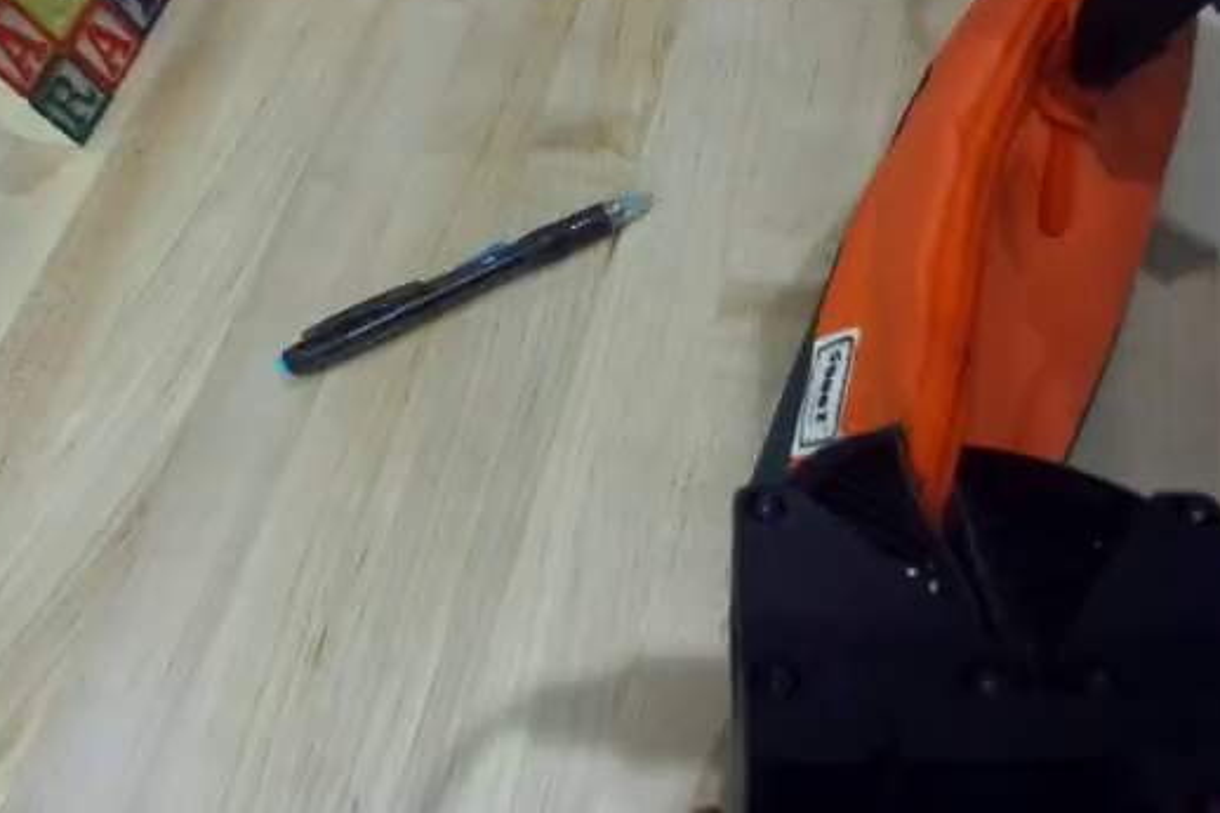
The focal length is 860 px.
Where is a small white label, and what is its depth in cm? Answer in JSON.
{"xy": [816, 401], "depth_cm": 22.9}
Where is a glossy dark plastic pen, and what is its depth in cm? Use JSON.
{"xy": [403, 307], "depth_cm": 31.2}
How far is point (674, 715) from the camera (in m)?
0.253
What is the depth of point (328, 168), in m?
0.350
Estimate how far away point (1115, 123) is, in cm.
23.3
